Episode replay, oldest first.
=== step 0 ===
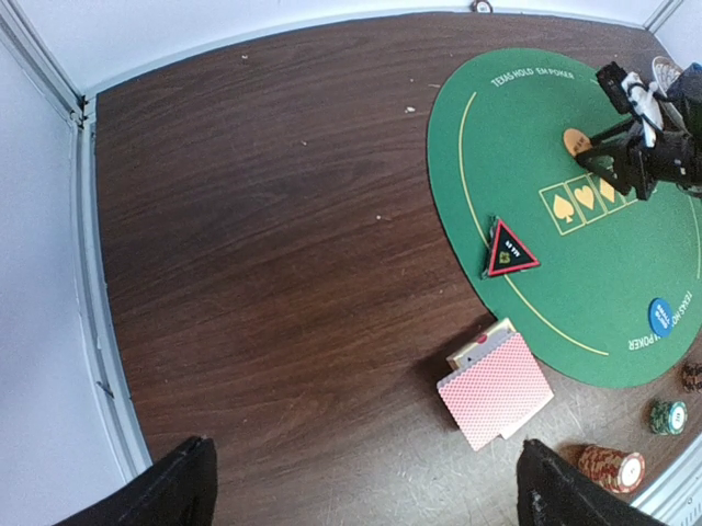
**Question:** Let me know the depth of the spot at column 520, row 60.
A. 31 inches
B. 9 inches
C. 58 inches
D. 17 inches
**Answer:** D

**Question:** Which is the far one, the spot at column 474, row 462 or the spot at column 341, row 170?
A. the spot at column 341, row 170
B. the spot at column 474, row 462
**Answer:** A

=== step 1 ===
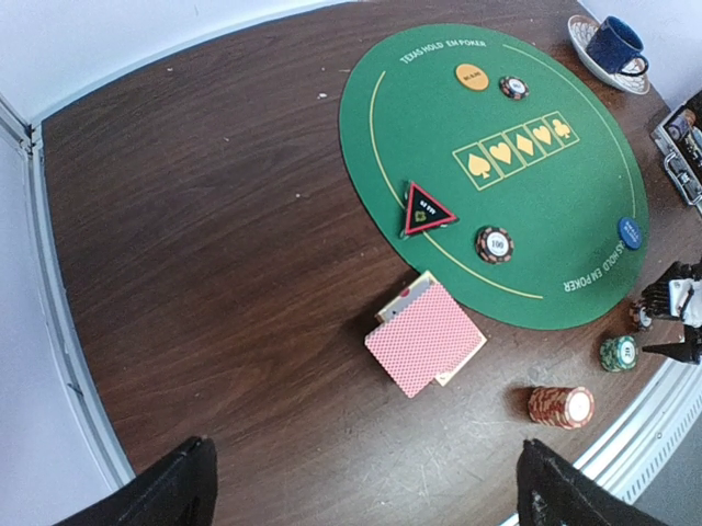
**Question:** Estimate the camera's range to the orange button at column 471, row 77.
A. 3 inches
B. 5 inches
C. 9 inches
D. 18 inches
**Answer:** D

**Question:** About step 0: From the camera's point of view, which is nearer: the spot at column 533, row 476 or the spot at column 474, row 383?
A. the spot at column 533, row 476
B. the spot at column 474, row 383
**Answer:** A

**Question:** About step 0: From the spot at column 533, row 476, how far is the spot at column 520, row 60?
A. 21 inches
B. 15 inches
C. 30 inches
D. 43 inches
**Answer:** A

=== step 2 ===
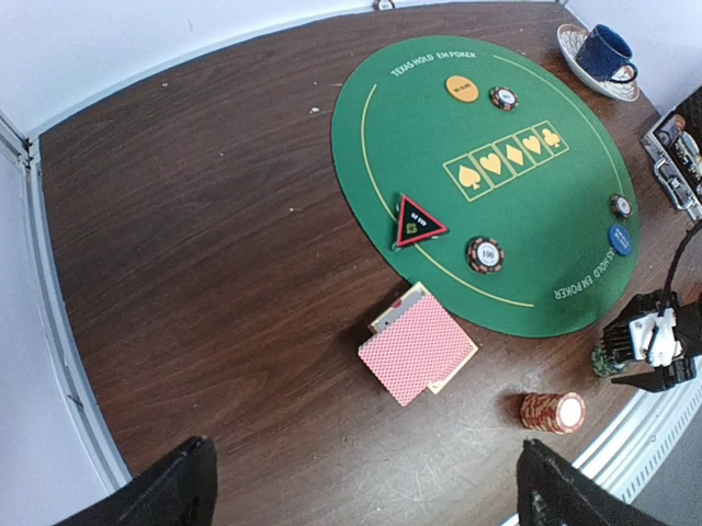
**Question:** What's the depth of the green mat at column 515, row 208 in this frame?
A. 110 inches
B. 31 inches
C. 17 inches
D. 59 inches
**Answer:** C

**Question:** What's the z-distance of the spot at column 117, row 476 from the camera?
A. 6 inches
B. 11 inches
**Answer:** B

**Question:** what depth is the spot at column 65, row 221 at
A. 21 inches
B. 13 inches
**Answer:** B

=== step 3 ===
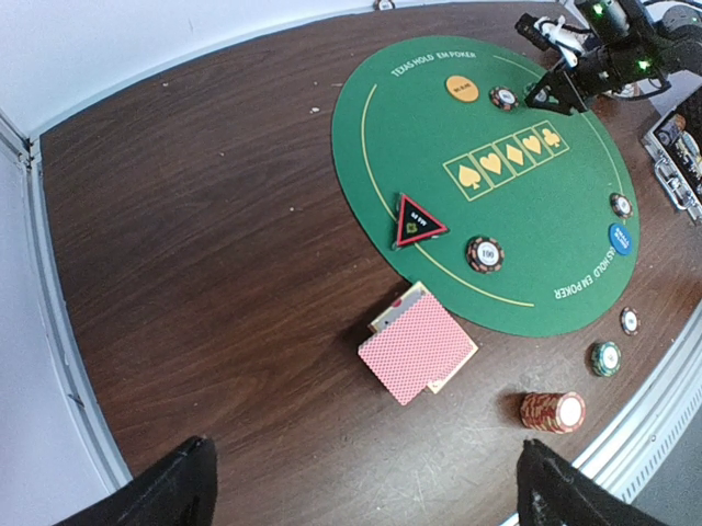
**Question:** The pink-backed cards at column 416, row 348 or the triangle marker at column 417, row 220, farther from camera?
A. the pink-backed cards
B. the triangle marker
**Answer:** B

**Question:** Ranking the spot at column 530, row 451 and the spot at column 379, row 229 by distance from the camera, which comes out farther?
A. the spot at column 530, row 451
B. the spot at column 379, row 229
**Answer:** B

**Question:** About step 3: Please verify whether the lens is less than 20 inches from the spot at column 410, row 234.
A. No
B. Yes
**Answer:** B

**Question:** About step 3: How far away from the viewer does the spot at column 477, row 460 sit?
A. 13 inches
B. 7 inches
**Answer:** A

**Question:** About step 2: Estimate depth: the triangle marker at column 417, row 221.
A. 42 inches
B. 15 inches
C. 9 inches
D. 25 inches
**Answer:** B

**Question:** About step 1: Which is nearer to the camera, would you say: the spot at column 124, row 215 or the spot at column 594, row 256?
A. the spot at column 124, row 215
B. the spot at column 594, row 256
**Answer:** A

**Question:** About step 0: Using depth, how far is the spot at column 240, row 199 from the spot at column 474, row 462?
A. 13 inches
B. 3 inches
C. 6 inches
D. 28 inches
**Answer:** A

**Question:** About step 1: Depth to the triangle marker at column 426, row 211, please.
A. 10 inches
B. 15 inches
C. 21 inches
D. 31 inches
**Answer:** B

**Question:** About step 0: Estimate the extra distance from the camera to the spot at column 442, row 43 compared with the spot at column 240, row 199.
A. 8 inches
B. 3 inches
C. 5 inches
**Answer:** B

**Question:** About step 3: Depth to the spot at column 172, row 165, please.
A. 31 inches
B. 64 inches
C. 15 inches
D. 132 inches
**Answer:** C

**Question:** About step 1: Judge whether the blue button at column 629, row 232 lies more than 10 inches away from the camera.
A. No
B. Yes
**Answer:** B

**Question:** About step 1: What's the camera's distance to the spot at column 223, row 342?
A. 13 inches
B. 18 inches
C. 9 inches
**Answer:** A

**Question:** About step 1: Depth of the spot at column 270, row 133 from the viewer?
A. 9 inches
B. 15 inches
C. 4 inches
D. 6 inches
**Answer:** B

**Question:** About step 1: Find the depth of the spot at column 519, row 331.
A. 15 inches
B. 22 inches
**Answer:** A

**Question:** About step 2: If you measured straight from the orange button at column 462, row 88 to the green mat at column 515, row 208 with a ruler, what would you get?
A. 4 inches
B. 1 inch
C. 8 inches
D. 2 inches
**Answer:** C

